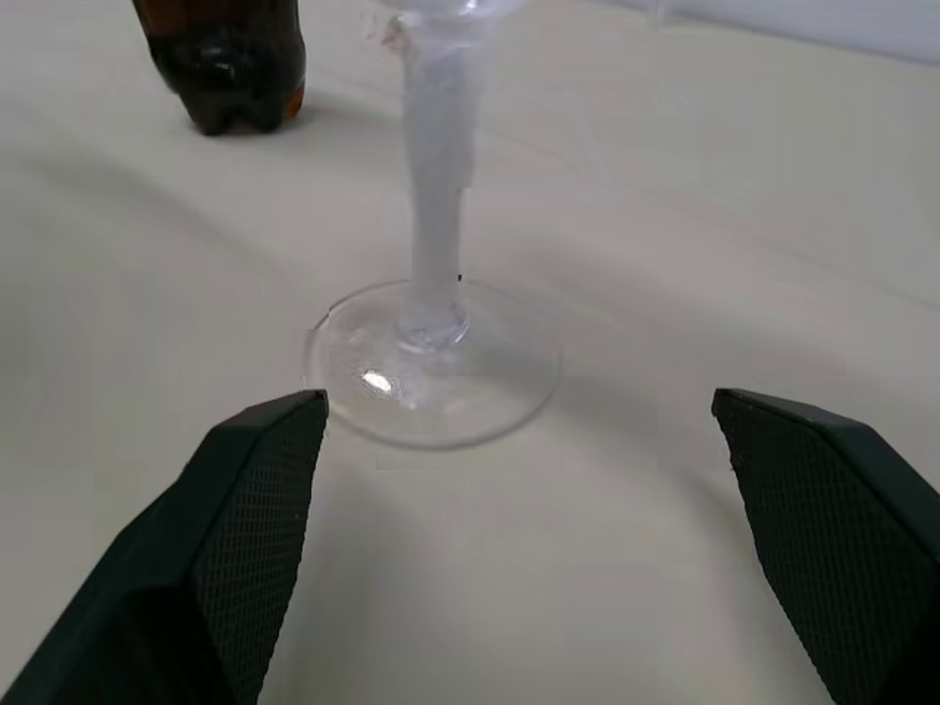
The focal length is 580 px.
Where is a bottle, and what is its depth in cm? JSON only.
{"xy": [229, 55], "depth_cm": 24.6}
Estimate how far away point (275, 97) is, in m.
0.265
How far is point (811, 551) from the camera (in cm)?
7.3
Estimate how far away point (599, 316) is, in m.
0.179
